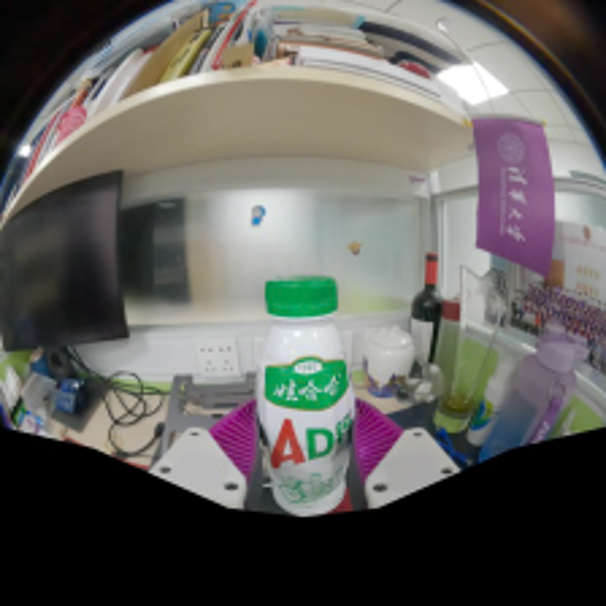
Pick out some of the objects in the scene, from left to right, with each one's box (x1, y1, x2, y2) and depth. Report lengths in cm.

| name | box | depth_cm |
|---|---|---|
| black cable | [68, 346, 168, 457] | 34.6 |
| white power socket | [197, 338, 241, 379] | 42.8 |
| white ceramic jar | [363, 325, 414, 398] | 38.5 |
| dark wine bottle | [411, 252, 441, 363] | 42.7 |

